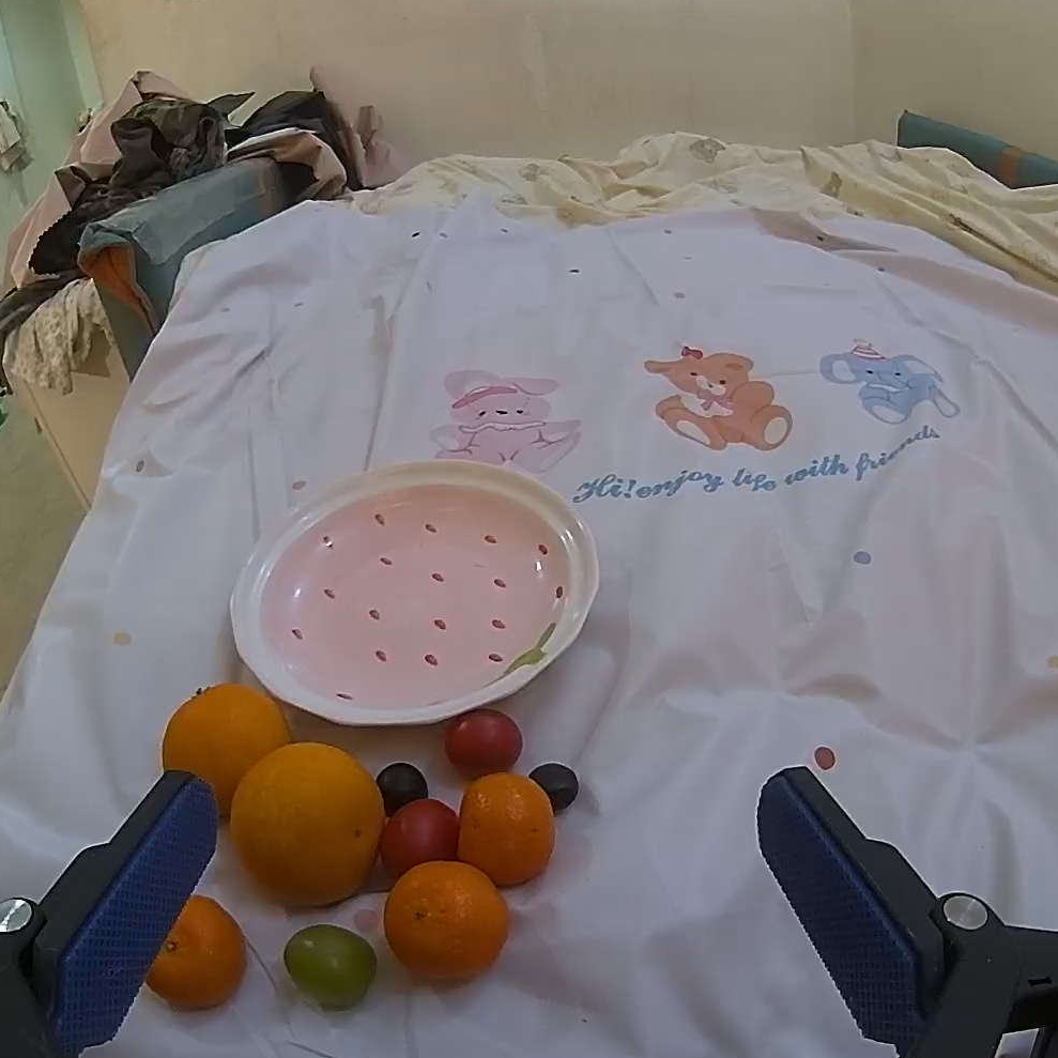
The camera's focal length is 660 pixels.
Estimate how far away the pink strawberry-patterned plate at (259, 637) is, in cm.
35.6
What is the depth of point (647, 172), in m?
1.01
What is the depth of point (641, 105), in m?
1.39
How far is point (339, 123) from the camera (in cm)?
118.4
